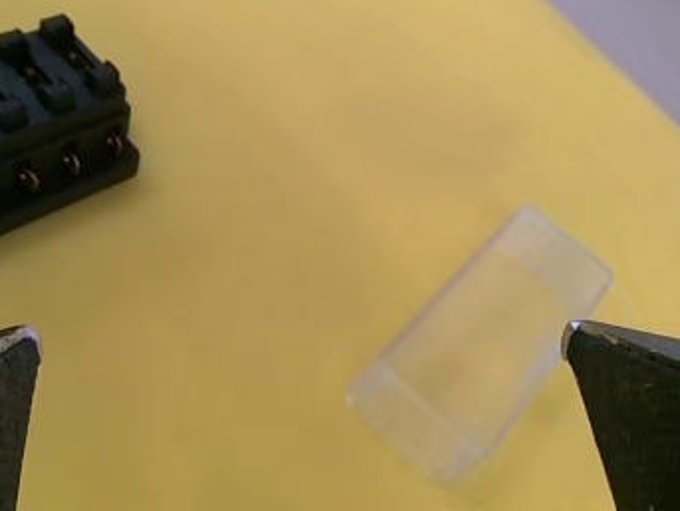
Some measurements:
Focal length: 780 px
Less than 0.32 m between the lens and the spot at pixel (82, 158)?

yes

Less than 0.04 m between the lens and the spot at pixel (669, 356)?

no

Less than 0.2 m between the lens and the spot at pixel (591, 406)?

yes

